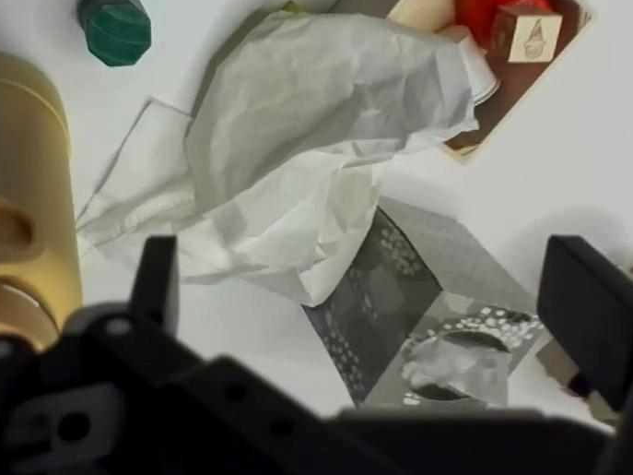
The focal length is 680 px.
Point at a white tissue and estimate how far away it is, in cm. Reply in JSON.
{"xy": [337, 92], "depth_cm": 42.5}
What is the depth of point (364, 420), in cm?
9.6
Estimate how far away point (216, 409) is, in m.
0.087
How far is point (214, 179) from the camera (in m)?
0.458
